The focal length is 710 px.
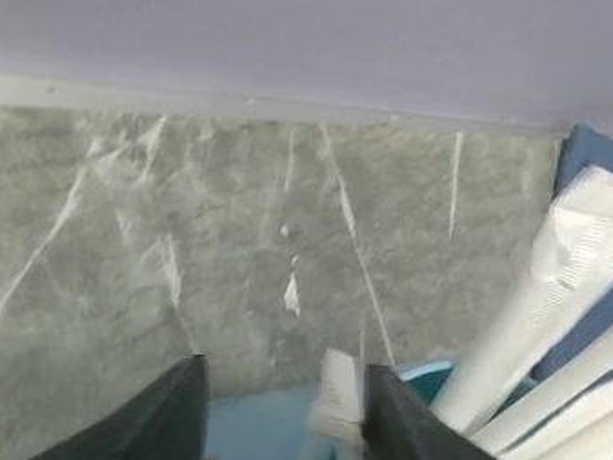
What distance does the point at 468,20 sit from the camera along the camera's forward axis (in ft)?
1.06

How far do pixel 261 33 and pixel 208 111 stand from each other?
0.181 ft

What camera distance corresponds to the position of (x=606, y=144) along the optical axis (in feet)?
1.53

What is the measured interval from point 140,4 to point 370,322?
0.18m

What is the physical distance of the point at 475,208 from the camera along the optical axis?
41.3 centimetres

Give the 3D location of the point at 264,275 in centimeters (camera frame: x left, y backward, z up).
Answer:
(2.0, -33.8, -2.2)

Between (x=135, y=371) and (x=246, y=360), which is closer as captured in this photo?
(x=135, y=371)

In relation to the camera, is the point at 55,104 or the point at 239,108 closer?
the point at 55,104

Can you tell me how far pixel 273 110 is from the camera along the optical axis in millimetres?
366

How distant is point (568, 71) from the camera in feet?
1.28

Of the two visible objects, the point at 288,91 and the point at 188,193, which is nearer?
the point at 188,193

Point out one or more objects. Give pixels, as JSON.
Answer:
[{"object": "wrapped straw", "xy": [341, 397]}]

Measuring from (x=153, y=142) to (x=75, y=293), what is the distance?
3.13 inches

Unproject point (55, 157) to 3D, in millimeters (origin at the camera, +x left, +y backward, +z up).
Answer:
(107, -307, 31)

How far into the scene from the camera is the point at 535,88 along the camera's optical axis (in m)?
0.41

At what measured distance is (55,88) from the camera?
0.32 m

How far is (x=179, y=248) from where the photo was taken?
0.32 m

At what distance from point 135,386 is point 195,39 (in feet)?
0.49
